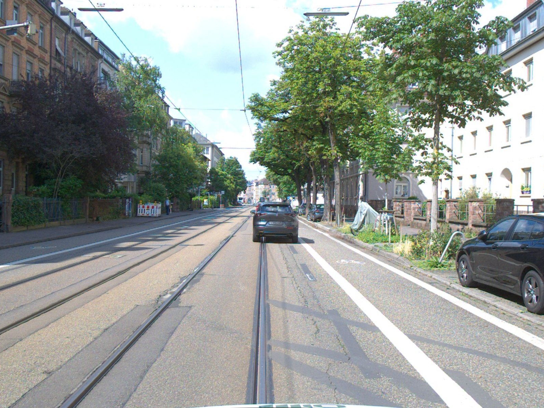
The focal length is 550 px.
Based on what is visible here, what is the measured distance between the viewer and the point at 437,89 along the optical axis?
15.4 metres

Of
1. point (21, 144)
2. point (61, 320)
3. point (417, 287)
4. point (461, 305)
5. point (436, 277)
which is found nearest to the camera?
point (61, 320)

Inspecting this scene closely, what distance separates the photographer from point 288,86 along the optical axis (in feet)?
122

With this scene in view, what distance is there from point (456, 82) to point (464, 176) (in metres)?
26.1

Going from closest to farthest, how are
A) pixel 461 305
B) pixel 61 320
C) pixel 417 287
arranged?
pixel 61 320 < pixel 461 305 < pixel 417 287

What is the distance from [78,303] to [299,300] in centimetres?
339

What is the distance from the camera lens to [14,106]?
37.0 metres

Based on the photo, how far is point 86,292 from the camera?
9.14 meters

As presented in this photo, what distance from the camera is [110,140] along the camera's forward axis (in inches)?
1254

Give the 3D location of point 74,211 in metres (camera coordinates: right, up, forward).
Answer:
(-11.56, -0.42, 32.20)

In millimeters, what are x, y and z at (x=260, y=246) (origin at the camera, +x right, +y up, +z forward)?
(-398, -1436, 19527)

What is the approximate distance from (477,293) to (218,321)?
5277mm

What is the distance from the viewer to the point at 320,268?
43.5ft

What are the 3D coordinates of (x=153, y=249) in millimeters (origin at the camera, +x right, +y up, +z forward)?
(-3856, -1388, 17826)

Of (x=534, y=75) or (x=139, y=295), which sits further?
(x=534, y=75)

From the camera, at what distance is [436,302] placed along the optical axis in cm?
895

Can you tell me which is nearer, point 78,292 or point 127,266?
point 78,292

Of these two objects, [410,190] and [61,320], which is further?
[410,190]

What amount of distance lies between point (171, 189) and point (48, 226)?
45674 millimetres

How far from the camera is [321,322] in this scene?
716 centimetres

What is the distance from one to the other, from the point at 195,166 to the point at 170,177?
13.1ft

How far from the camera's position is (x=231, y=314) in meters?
7.54

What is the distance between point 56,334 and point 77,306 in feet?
5.79
